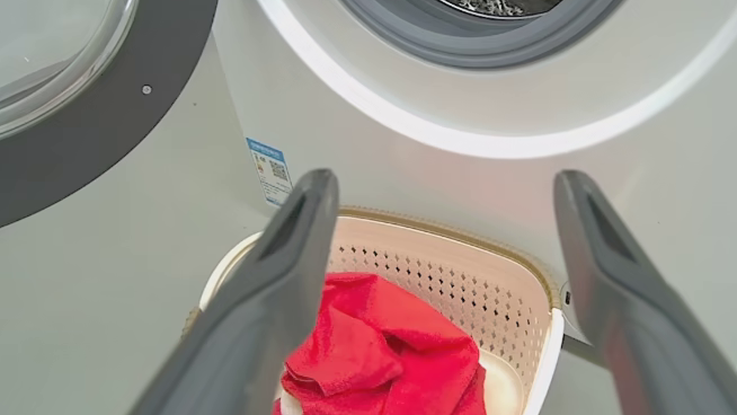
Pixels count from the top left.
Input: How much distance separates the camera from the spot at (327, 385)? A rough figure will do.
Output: 459 mm
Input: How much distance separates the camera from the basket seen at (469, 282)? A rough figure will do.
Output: 550 mm
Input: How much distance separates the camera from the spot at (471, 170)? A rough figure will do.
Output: 501 mm
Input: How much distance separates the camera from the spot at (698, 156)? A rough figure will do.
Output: 361 mm
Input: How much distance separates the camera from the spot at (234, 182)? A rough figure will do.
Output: 869 mm
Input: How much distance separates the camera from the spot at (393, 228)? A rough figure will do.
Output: 563 mm
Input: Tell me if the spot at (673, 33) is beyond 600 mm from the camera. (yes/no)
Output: No
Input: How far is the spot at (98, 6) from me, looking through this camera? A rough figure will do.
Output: 415 mm
